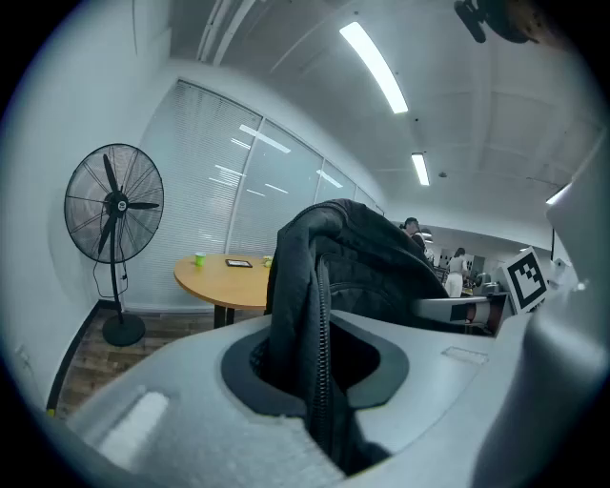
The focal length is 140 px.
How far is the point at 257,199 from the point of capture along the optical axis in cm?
160.4

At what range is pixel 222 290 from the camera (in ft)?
2.248

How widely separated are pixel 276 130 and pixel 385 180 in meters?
3.216

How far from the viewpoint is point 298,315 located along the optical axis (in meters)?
0.079

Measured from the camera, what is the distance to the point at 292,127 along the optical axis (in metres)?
1.633

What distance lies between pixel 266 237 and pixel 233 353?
1.789m

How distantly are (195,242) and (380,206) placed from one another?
4.288 m

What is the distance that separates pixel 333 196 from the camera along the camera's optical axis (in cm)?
244.7

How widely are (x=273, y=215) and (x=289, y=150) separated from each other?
2.986 feet

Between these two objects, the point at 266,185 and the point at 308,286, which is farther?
the point at 266,185

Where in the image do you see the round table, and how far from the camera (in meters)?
[224,279], 0.809 meters

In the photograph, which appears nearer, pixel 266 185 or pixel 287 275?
pixel 287 275

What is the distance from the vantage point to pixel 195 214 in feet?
3.926

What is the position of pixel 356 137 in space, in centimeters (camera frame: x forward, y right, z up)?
(248.0, 102.0, 209.4)

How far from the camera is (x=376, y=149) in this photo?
8.606 ft

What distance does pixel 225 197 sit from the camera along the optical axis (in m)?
1.359

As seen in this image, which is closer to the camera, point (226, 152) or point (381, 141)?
point (226, 152)

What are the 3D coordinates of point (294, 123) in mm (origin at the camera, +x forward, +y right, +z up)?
(1638, -173, 1594)
